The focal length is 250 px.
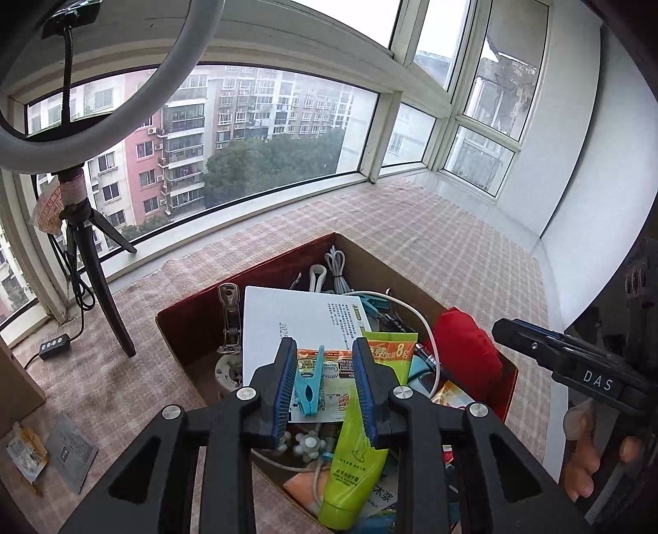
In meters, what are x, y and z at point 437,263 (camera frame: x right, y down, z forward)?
(0.243, -0.034, 0.507)

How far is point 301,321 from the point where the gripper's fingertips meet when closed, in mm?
91

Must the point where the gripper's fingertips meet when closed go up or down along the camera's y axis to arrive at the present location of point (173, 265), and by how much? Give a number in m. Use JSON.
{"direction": "up", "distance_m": 0.055}

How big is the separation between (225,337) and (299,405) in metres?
0.102

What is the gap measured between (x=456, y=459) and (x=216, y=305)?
23.6 centimetres

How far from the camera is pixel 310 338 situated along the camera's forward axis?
0.683 ft

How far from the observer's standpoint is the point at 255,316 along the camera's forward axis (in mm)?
208

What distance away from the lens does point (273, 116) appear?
42.7cm

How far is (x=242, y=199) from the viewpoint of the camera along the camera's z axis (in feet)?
1.615

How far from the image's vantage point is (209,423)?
0.066m

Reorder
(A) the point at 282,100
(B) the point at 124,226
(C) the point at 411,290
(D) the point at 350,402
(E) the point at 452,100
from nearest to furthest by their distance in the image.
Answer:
1. (D) the point at 350,402
2. (C) the point at 411,290
3. (B) the point at 124,226
4. (A) the point at 282,100
5. (E) the point at 452,100

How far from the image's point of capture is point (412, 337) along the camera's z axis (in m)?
0.165

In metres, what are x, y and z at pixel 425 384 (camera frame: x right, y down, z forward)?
(0.096, 0.101, 0.212)

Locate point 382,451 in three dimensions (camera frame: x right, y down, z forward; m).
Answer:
(0.036, 0.109, 0.130)

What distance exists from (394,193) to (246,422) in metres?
0.813

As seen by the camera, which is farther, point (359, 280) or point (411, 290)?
point (359, 280)

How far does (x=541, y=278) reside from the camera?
2.006 feet

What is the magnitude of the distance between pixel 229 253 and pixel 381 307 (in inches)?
10.23

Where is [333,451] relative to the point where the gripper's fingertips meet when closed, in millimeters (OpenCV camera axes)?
(7, 95, 27)

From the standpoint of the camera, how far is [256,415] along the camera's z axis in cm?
7.0

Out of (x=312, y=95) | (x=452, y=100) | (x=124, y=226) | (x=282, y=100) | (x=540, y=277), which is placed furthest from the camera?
(x=452, y=100)

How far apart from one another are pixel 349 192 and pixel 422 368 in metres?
0.568

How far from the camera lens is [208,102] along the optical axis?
307 millimetres

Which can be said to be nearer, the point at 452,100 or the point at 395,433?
the point at 395,433

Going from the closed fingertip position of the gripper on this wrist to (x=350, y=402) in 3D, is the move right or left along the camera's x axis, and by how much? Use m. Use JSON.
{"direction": "right", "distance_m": 0.019}

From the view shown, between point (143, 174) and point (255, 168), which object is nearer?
point (143, 174)

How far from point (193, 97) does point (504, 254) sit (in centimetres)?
88.7
